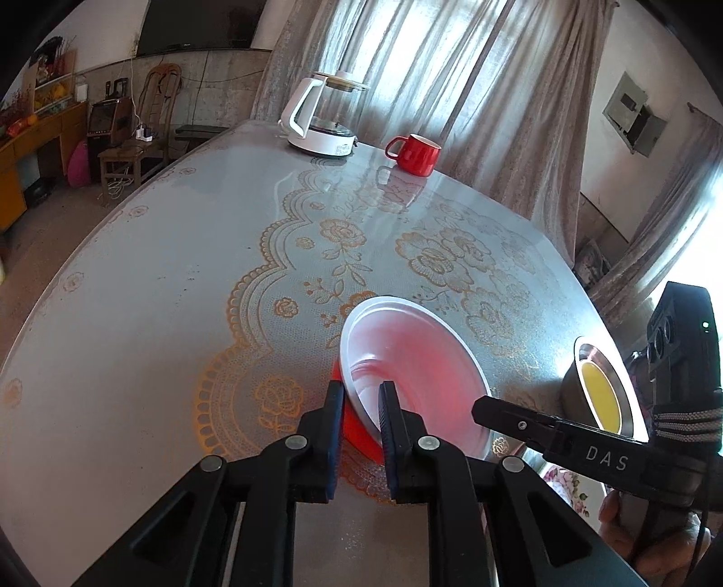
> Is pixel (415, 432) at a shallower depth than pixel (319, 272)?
yes
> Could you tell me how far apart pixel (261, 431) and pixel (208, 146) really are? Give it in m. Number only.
0.491
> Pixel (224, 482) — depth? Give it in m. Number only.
0.060
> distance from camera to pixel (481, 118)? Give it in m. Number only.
1.279
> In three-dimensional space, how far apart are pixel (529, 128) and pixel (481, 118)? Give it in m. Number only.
0.312
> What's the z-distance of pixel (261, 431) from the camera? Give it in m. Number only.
0.154
